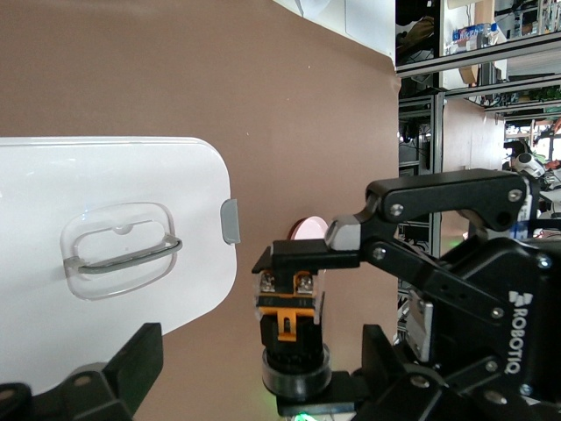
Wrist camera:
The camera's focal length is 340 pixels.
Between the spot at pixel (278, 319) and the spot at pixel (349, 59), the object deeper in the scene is the spot at pixel (349, 59).
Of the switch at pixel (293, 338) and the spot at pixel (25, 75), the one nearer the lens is the switch at pixel (293, 338).
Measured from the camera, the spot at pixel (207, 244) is 18 inches away.
